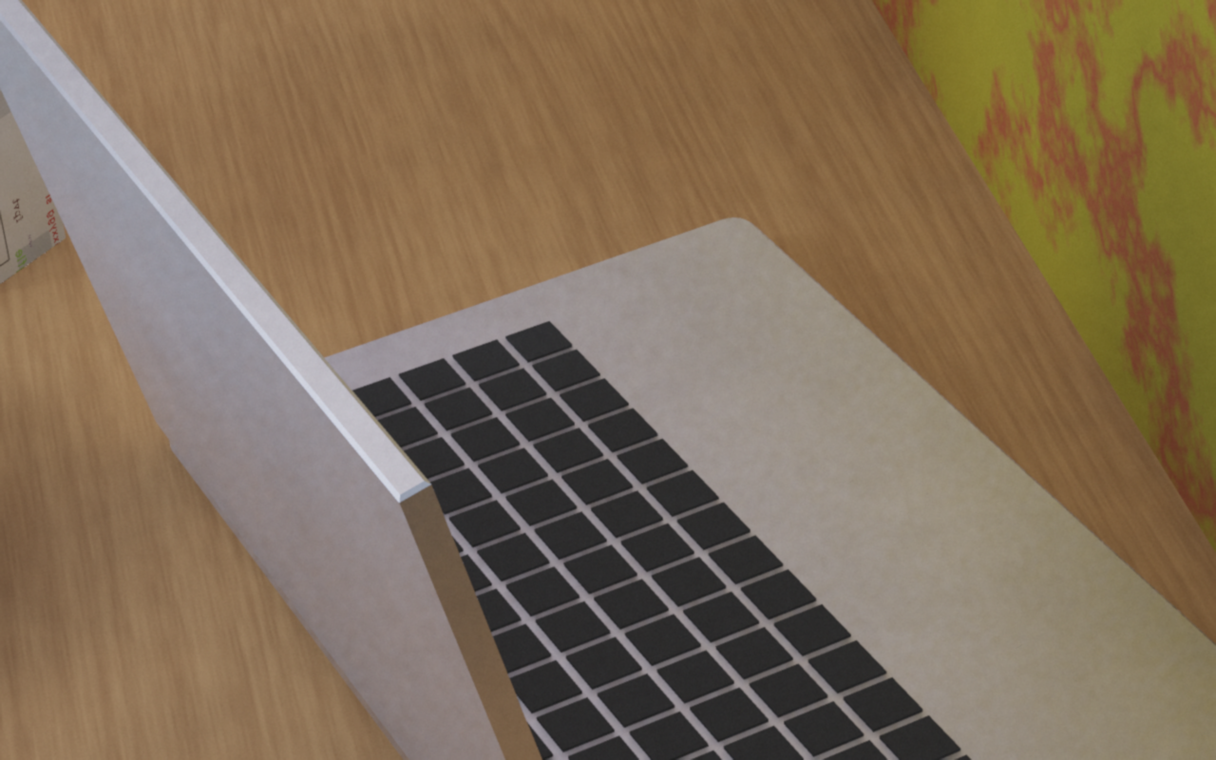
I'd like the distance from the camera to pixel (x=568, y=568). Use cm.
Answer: 101.1 centimeters.
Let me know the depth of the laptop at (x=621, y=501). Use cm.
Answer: 103.6 centimeters.
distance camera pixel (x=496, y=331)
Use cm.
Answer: 111.5 centimeters.
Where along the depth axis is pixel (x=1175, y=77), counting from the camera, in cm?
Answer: 97.4 centimeters.
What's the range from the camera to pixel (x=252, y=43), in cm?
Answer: 130.3 centimeters.
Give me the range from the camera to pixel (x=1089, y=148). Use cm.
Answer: 106.7 centimeters.
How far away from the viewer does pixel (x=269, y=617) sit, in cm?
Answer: 102.2 centimeters.
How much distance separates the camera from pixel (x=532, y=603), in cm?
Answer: 99.9 centimeters.
